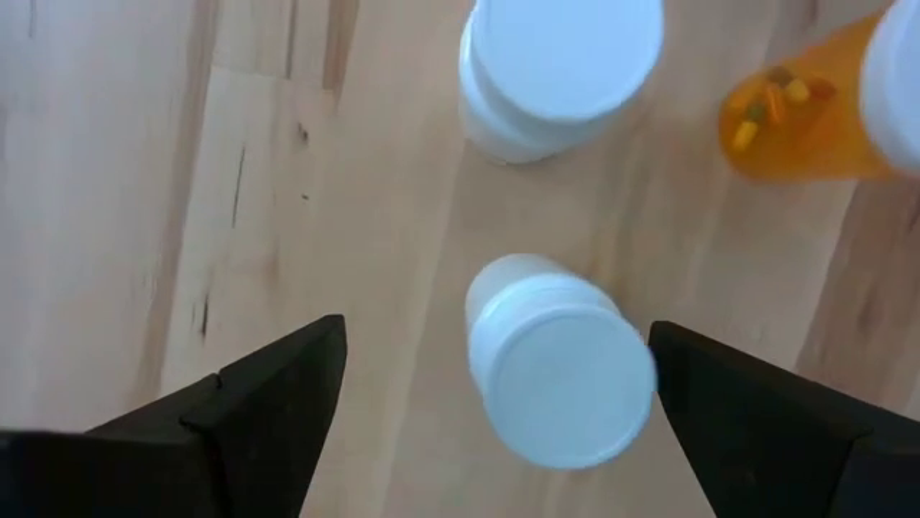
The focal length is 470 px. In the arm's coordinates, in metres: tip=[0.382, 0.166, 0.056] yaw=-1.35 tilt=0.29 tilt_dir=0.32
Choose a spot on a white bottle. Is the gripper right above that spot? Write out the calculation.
White bottle: at (559, 366)
Going straight down, the gripper lands at: (506, 345)
Gap right in the image ~ 0.009 m
Gap up in the image ~ 0.000 m
Image right, in the arm's axes = (cos(yaw), sin(yaw)) = (cos(-1.35), sin(-1.35)) = (0.219, -0.976)
Image up, in the arm's axes = (-sin(yaw), cos(yaw)) = (0.976, 0.219)
Move = gap right * image right + gap up * image up = 0.009 * (0.219, -0.976) + 0.000 * (0.976, 0.219) = (0.002, -0.009) m
New position = tip + move = (0.382, 0.166) + (0.002, -0.009) = (0.384, 0.157) m
Length of the move = sqrt(0.002**2 + (-0.009)**2) = 0.009 m
Lined up (within 0.02 m)? 0.009 < 0.02, so yes
